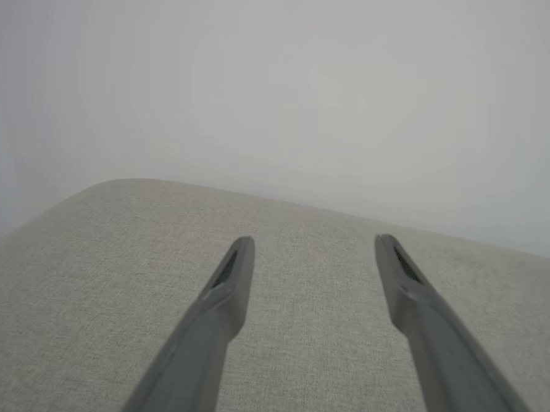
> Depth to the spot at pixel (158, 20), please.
54.8 cm
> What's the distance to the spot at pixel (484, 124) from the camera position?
57.0 cm
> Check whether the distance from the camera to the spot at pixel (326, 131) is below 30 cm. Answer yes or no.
No
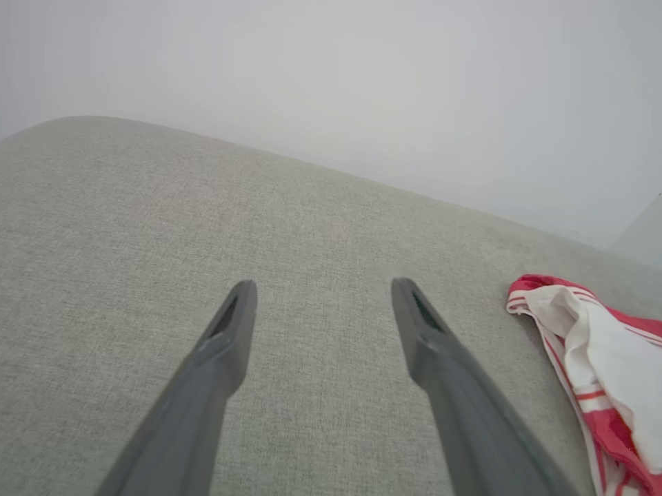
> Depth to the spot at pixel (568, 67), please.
53.7 cm
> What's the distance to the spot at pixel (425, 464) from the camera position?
18.6 cm
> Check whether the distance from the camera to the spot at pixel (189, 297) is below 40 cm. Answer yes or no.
Yes
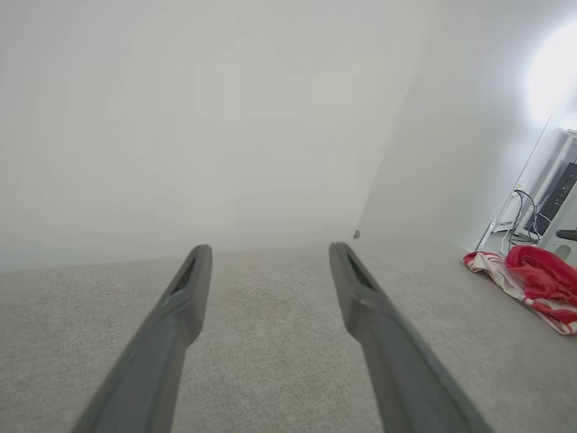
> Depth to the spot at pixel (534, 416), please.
23.6 cm
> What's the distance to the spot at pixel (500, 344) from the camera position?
30.9 cm
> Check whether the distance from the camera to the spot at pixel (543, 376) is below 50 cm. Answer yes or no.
Yes
